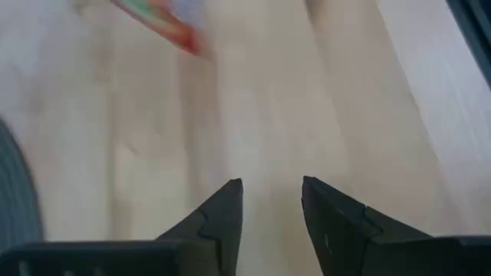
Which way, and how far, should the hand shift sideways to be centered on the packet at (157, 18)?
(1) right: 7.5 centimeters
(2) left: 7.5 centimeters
(2) left: 7.5 centimeters
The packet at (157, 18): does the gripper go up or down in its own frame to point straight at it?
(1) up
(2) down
(1) up
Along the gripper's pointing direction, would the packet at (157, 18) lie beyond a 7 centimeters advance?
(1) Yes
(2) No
(1) Yes
